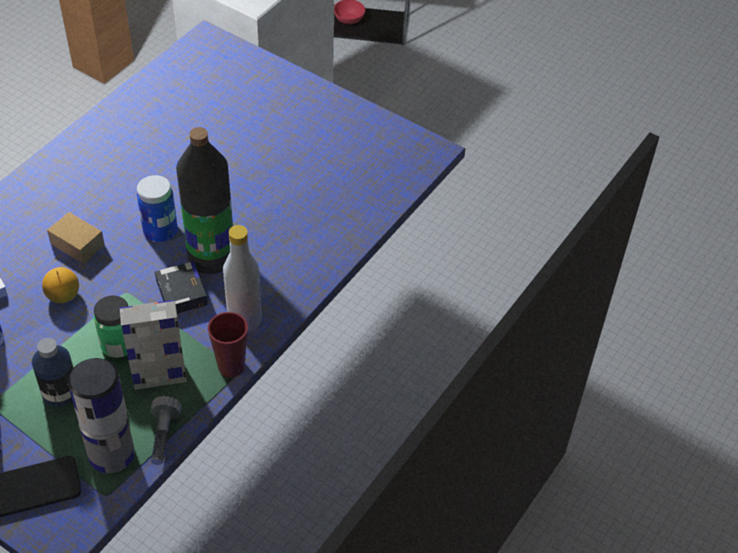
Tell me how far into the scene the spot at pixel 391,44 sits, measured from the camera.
3.92 metres
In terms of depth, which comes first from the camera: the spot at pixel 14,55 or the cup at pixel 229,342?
the cup at pixel 229,342
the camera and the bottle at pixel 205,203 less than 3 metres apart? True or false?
true
